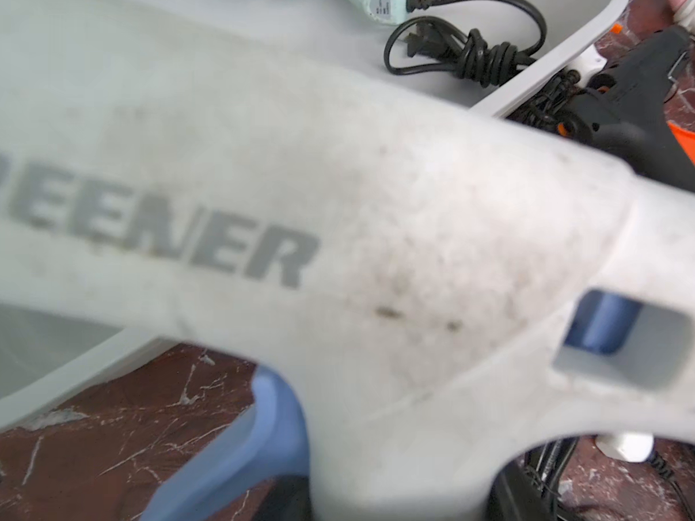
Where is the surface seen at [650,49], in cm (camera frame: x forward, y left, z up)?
(26.3, -23.7, 15.4)

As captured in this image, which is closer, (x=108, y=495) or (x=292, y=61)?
(x=292, y=61)

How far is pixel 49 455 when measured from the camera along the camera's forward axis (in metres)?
0.24

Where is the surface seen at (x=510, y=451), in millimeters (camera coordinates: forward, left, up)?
(54, -23, -25)

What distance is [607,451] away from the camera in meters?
0.22

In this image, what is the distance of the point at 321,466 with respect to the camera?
6.4 cm

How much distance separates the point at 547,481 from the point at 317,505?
7.86 inches

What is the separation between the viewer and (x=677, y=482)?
21.4 cm

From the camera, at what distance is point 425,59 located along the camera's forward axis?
29.5 cm

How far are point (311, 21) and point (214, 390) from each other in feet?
0.87

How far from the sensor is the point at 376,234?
0.04 m

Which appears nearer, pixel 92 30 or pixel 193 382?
pixel 92 30

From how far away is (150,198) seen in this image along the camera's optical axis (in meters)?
0.05

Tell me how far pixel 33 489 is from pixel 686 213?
0.31 metres

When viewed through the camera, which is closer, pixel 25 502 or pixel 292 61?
pixel 292 61

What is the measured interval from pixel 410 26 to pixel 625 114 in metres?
0.16

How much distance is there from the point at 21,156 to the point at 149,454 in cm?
23.3

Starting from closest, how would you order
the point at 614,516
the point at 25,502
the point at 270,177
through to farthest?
the point at 270,177 → the point at 614,516 → the point at 25,502

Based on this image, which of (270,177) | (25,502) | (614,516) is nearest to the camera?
(270,177)

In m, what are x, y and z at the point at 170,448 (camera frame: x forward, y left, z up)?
(0.239, 0.096, -0.097)

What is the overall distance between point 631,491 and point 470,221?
0.864 ft

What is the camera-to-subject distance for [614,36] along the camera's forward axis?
0.31 m

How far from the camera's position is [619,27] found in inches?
12.08
